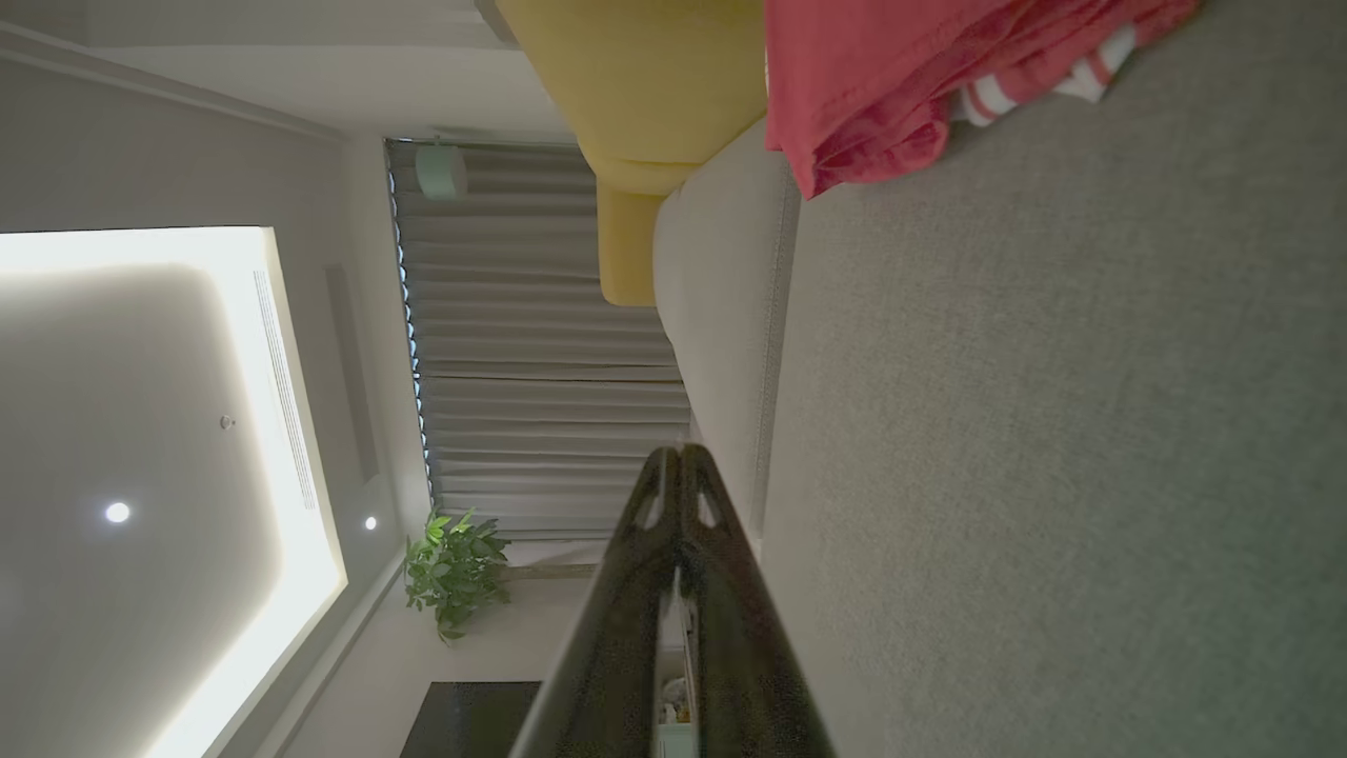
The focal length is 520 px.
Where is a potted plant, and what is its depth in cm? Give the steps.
Pixel: (453, 570)
Opposite edges: (454, 639), (456, 517)
Size in the image = sqrt((456 - 454)**2 + (639 - 517)**2) = 122 px
True size ~ 79.5 cm
Depth = focal length * true size / size in the image = 520 * 79.5 / 122 = 338.9 cm
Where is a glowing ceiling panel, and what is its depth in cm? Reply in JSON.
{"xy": [136, 421], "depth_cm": 206.1}
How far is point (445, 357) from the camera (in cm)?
371.9
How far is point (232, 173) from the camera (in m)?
2.329
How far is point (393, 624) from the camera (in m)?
3.406
